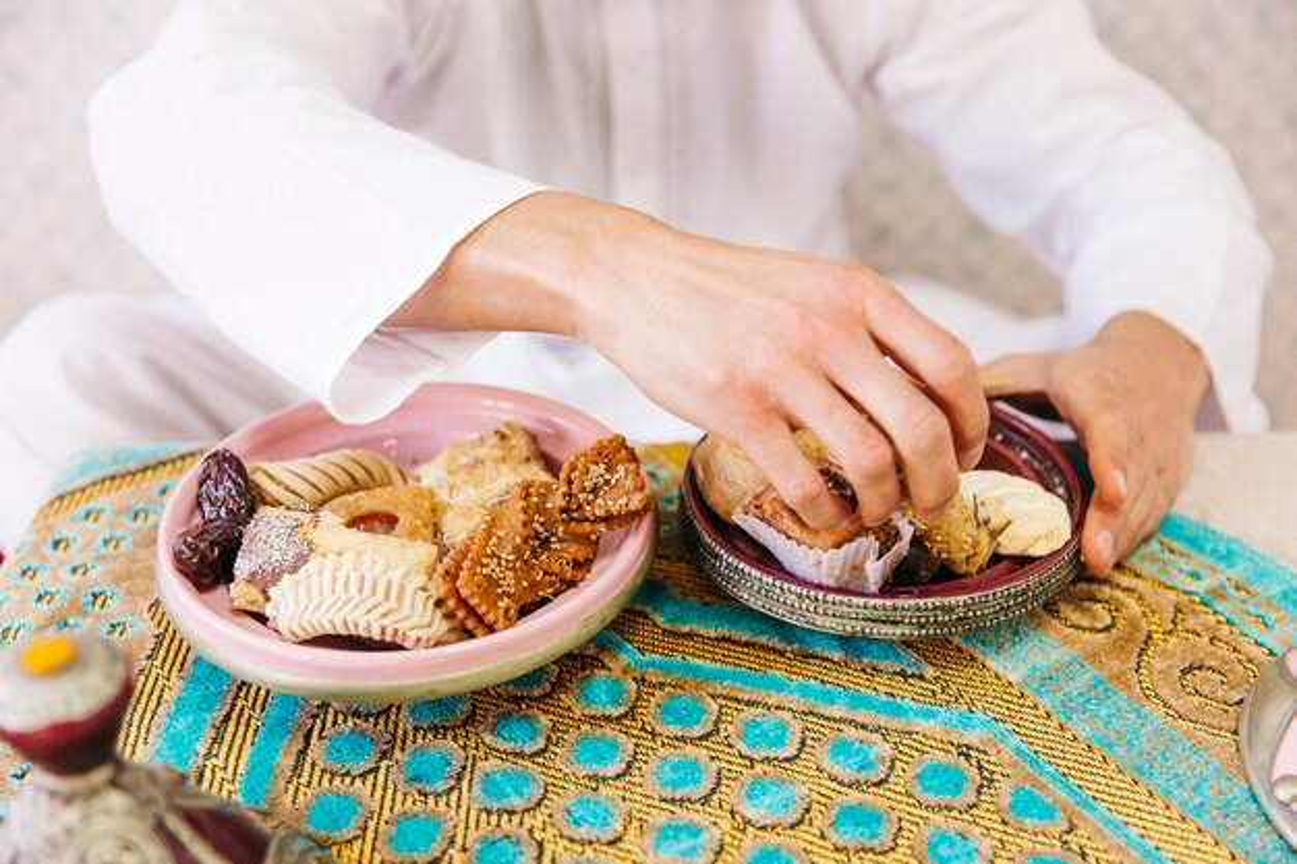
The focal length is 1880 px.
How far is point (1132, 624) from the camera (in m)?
0.836
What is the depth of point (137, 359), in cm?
105.1
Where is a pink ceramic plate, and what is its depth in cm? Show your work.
Position in the image: (402, 666)
Edges: (162, 603), (651, 516)
Apparent size = sqrt((651 - 162)^2 + (603 - 516)^2) = 497 px
Actual size: about 20.0 cm
Distance = focal length * actual size / apparent size = 1880 * 20.0 / 497 = 75.7 cm
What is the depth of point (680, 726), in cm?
77.2
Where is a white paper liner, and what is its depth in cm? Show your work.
Position in the image: (838, 560)
Edges: (734, 521), (898, 564)
Apparent size = sqrt((898 - 734)^2 + (564 - 521)^2) = 170 px
Actual size: about 7.1 cm
Distance = focal length * actual size / apparent size = 1880 * 7.1 / 170 = 78.5 cm
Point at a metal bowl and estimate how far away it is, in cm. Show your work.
Position in the image: (900, 599)
Edges: (717, 583), (1078, 537)
Apparent size = sqrt((1078 - 717)^2 + (583 - 537)^2) = 364 px
Actual size: about 15.2 cm
Distance = focal length * actual size / apparent size = 1880 * 15.2 / 364 = 78.5 cm
